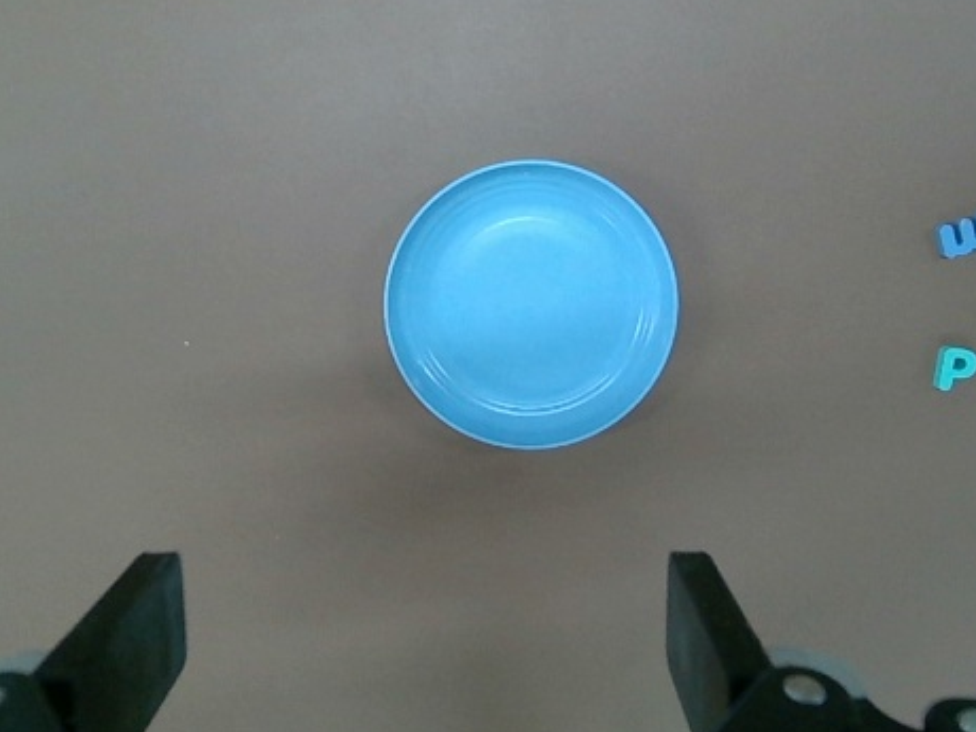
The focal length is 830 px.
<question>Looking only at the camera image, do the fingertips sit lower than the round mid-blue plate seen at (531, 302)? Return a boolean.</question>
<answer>True.</answer>
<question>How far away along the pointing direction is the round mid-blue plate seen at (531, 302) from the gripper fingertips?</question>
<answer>Roughly 40.8cm.</answer>
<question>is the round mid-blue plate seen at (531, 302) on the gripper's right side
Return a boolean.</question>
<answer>True</answer>
